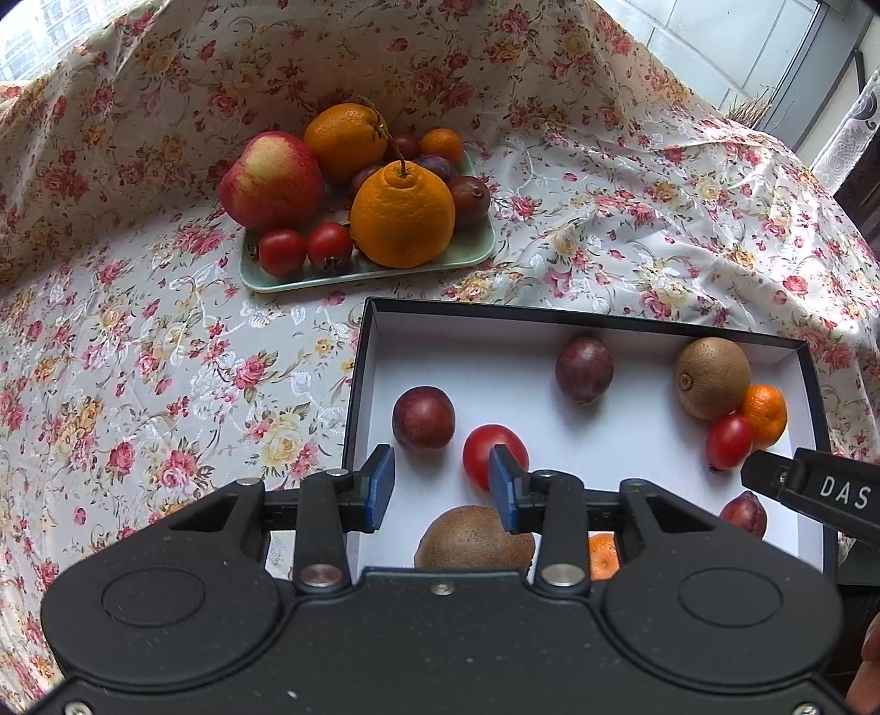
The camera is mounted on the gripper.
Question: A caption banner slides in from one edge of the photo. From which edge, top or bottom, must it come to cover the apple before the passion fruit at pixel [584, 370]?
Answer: top

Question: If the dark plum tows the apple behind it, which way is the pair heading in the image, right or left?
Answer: right

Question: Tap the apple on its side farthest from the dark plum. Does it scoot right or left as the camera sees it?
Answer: right

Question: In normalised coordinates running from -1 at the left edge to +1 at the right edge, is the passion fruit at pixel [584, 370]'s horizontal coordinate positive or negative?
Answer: positive

